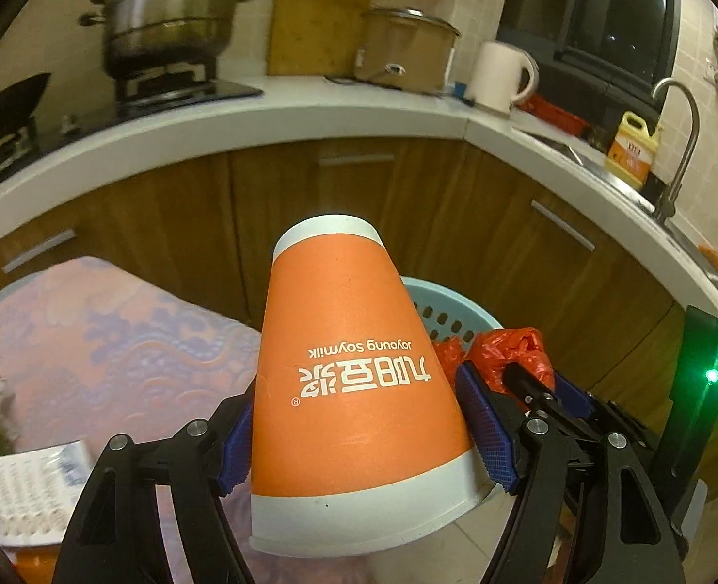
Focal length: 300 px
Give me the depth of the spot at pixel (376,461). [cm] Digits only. 6.8
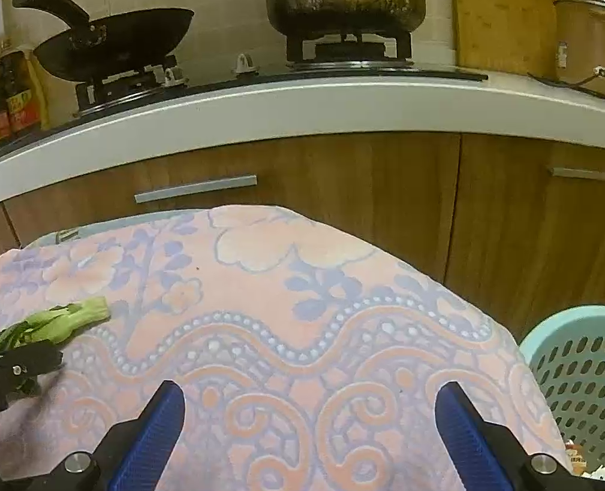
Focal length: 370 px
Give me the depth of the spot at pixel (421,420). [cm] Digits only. 15.0
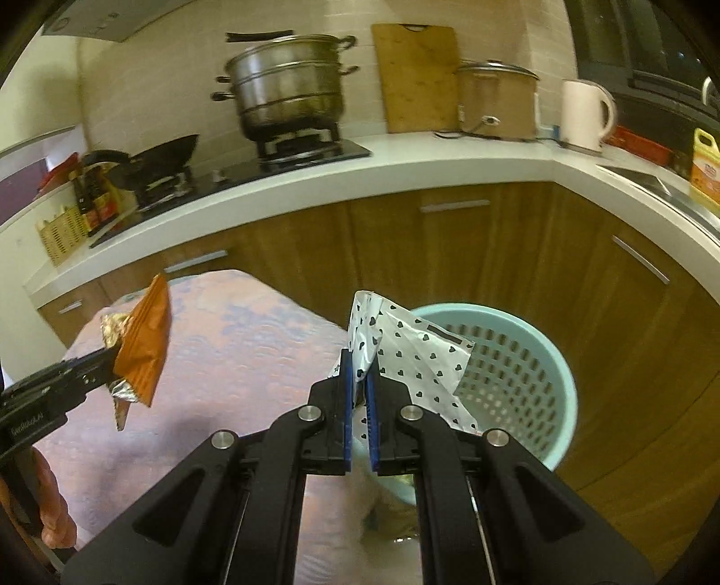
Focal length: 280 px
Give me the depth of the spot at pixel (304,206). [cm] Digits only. 43.3
